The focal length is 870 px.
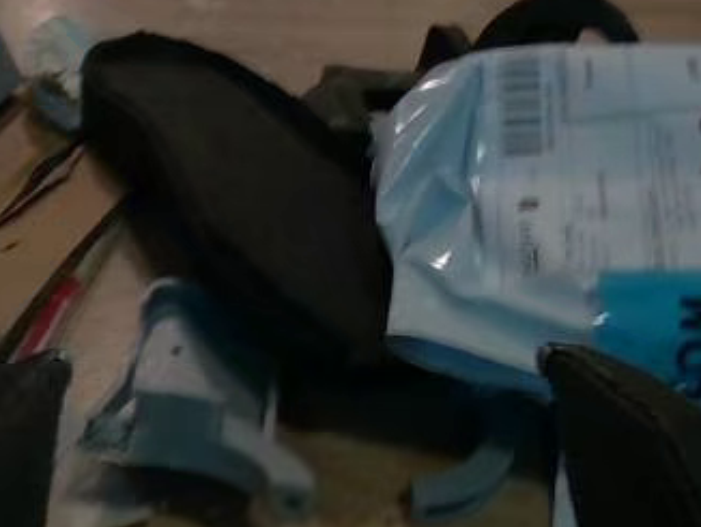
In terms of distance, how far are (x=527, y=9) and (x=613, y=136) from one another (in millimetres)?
103

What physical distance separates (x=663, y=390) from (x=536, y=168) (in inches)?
6.30

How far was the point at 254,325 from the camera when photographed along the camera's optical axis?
24.2cm

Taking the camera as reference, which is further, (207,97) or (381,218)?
(207,97)

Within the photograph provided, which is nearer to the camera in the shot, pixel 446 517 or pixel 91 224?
pixel 446 517

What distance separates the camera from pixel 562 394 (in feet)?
0.36

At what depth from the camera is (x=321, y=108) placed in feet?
1.07

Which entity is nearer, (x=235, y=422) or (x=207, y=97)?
(x=235, y=422)

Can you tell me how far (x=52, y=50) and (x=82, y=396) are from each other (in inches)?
6.90

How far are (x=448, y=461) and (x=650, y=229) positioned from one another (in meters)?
0.08

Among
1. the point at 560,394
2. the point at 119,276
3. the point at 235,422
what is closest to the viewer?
the point at 560,394

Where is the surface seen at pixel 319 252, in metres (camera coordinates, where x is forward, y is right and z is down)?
(0.257, -0.010, -0.003)

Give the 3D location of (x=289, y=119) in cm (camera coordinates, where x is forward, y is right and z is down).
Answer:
(32.3, -2.3, -5.3)

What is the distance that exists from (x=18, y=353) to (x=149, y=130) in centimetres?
9.1

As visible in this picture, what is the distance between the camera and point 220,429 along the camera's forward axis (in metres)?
0.20

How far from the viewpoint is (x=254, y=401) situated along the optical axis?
242mm

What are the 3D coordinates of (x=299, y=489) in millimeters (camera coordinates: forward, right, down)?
(196, -12, 51)

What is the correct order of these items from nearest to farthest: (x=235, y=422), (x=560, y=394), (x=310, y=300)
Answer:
1. (x=560, y=394)
2. (x=235, y=422)
3. (x=310, y=300)

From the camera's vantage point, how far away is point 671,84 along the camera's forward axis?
26.5 cm

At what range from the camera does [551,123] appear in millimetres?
260

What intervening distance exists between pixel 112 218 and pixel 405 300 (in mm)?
131

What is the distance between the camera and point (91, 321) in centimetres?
26.9

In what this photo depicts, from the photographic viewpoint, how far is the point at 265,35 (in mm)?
456
